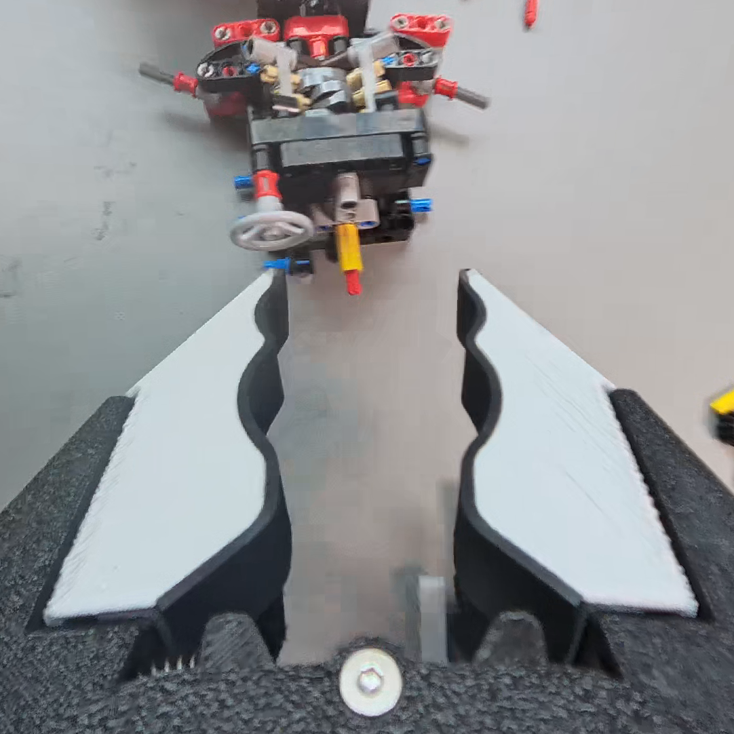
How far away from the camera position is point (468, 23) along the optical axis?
0.23 metres

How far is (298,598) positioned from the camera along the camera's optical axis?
18.0 centimetres

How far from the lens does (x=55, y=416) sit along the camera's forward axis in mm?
183

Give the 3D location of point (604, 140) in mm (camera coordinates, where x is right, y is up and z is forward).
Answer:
(100, 98, 222)

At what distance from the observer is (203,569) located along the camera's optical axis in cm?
6.8

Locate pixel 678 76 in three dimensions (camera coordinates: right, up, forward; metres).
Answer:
(0.139, 0.132, 0.232)

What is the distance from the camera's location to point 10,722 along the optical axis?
55 millimetres

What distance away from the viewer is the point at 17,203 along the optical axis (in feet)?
0.64

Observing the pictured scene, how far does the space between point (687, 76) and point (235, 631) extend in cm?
28.2

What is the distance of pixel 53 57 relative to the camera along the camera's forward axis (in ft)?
0.67

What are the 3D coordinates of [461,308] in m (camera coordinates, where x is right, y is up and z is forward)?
(0.023, 0.015, 0.130)

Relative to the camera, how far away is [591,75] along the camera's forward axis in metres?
0.23

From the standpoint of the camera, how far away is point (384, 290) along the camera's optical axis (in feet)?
0.66
